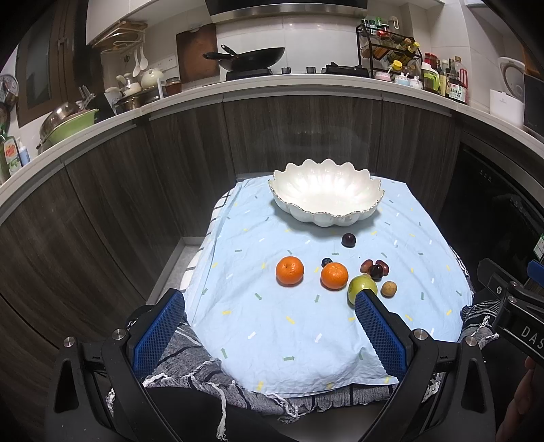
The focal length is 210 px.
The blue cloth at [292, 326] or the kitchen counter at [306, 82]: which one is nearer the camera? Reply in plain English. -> Comparing how far the blue cloth at [292, 326] and the kitchen counter at [306, 82] are from the camera, the nearer is the blue cloth.
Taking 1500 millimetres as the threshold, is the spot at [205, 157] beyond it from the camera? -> Nope
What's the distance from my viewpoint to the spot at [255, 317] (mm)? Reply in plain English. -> The spot at [255, 317] sits 299 millimetres from the camera.
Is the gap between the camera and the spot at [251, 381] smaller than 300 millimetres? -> Yep
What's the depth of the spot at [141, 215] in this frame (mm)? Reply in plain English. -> The range from the camera to the spot at [141, 215] is 765 millimetres.
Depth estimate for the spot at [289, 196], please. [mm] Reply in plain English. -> The distance between the lens and the spot at [289, 196] is 545 millimetres.
